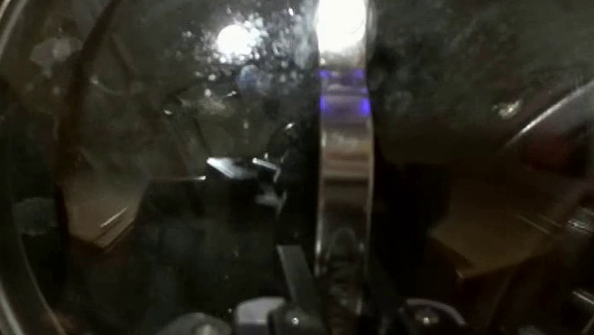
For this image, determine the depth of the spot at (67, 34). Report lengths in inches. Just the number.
8.2
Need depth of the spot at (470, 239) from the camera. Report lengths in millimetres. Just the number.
232
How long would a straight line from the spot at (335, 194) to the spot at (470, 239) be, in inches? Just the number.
3.4
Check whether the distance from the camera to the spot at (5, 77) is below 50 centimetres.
yes
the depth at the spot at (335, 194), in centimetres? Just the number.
16.4
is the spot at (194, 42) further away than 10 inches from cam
no
